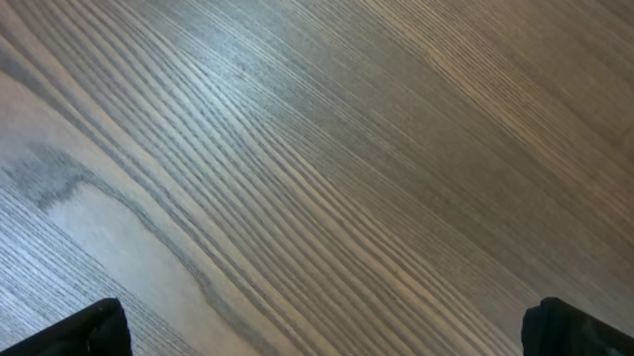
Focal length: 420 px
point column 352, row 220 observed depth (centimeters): 30.9
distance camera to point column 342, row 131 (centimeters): 31.6
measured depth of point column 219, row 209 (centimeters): 30.7
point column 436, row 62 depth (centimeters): 32.6
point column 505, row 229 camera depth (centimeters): 31.2
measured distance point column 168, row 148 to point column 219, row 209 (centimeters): 5.8
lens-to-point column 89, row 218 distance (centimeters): 30.4
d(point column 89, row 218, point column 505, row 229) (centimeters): 30.4
